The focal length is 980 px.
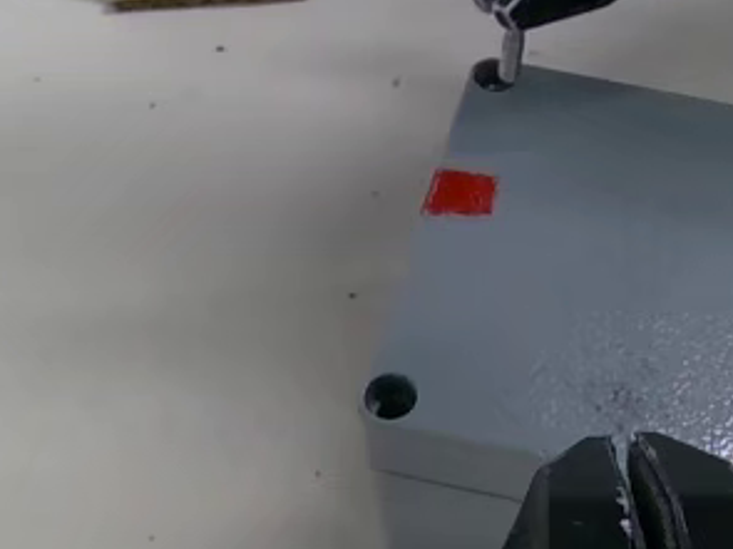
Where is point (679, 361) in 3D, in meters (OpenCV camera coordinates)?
(0.046, 0.013, 0.140)

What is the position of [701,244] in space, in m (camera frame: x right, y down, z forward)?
(0.054, -0.005, 0.152)

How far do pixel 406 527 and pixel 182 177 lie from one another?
0.110 meters

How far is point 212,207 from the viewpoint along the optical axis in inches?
9.24

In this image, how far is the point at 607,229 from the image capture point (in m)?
0.154

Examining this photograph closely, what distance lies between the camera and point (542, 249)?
0.501ft

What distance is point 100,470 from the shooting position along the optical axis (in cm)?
19.7

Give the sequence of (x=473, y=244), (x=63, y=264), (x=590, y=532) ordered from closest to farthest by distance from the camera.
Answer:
(x=590, y=532) < (x=473, y=244) < (x=63, y=264)

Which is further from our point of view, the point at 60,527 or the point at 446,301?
the point at 60,527

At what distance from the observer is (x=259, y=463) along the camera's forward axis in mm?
195

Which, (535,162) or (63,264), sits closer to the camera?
(535,162)

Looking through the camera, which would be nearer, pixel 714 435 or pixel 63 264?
pixel 714 435

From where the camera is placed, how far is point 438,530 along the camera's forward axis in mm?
164

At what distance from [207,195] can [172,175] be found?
0.035ft

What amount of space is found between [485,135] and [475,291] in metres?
0.031

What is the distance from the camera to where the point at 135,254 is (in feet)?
0.748

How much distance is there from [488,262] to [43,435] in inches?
4.01

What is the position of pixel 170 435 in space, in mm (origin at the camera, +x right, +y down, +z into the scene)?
(-38, 32, 200)

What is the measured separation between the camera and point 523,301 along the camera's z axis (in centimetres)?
14.8

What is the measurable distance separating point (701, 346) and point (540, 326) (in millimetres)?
25

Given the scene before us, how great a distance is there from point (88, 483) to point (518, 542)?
0.450 feet

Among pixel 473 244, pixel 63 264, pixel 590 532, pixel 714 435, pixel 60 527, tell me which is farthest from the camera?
pixel 63 264

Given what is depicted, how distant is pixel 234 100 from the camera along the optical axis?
254mm
